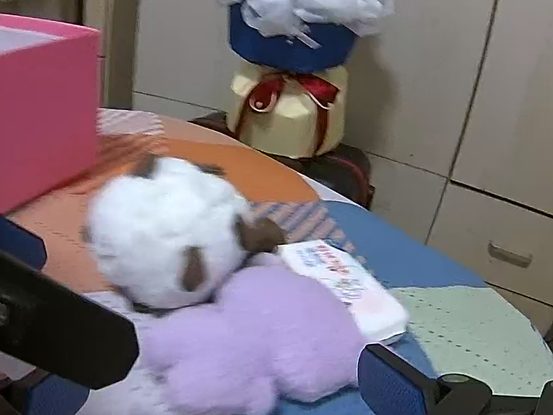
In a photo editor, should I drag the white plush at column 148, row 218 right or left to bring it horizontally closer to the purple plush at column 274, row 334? right
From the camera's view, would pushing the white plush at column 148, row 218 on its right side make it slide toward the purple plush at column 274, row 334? no
